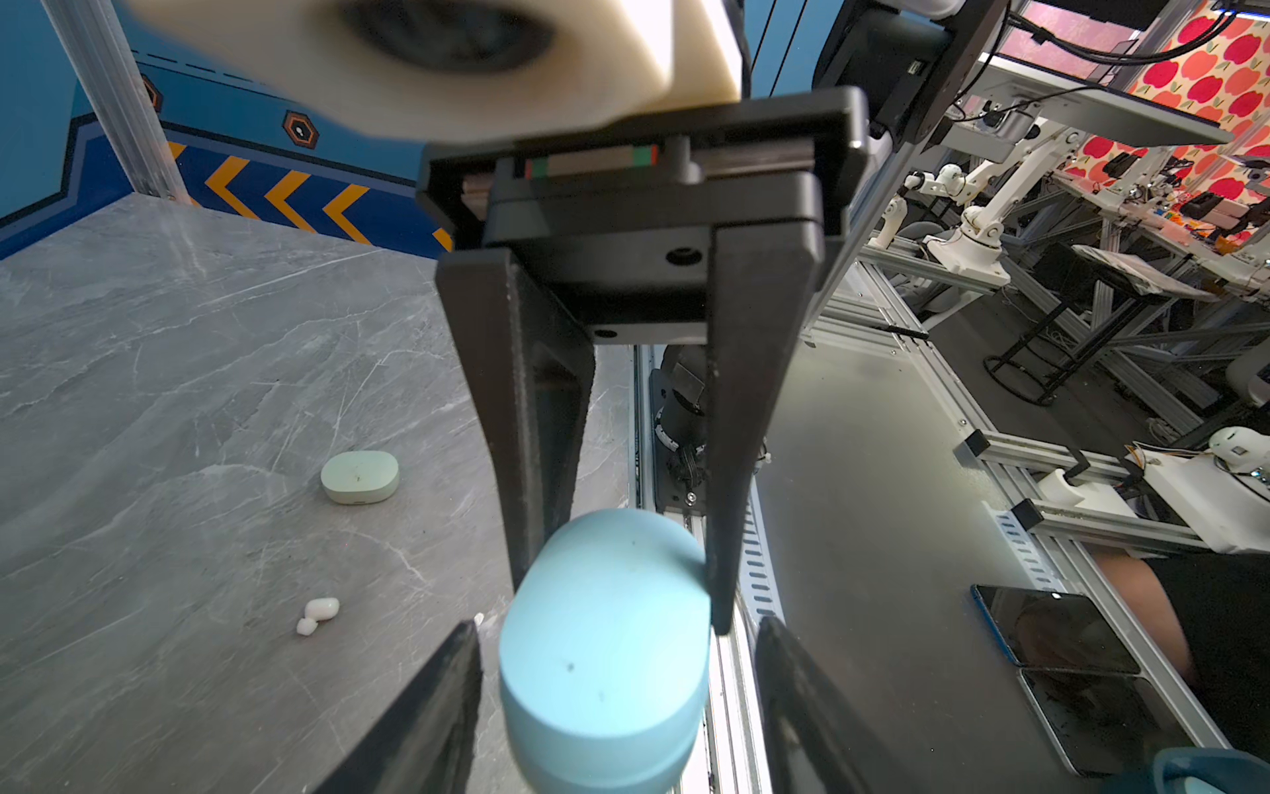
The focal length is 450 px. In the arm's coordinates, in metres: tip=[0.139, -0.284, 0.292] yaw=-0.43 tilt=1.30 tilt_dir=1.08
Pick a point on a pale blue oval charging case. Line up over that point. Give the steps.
Pale blue oval charging case: pixel (606, 630)
Where the gripper would land: (622, 641)
Gap right in the picture ≈ -0.006 m
Gap up in the picture ≈ -0.002 m
Picture right, in the arm's axes = (cos(yaw), sin(yaw)) = (cos(-0.43), sin(-0.43)) = (0.909, -0.417)
Picture up, in the arm's axes = (-sin(yaw), cos(yaw)) = (0.417, 0.909)
Move = gap right × picture right + gap up × picture up = -0.006 × (0.909, -0.417) + (-0.002) × (0.417, 0.909) = (-0.006, 0.001) m
New position = tip + move = (0.139, -0.284) + (-0.006, 0.001) = (0.133, -0.283) m
Distance to move = √((-0.006)² + 0.001²) = 0.006 m
Lined up before the move (within 0.02 m)? 0.006 < 0.02, so yes
